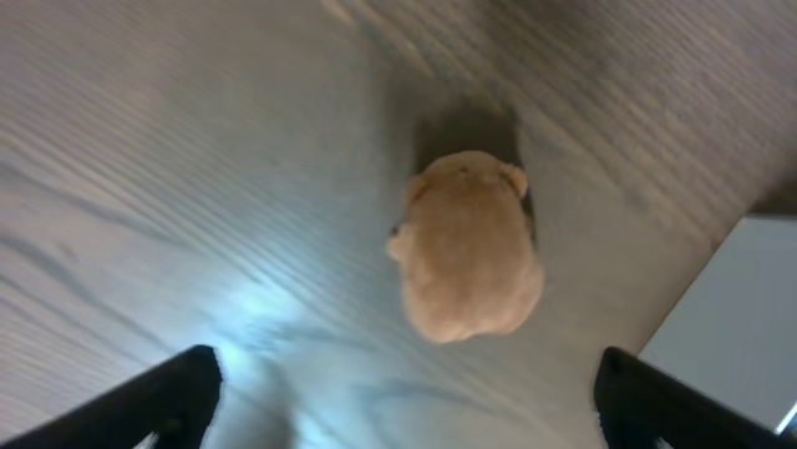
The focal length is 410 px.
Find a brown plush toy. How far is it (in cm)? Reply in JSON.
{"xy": [461, 248], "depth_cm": 20.0}
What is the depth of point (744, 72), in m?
0.29
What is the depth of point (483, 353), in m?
0.30
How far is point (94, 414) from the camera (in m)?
0.06
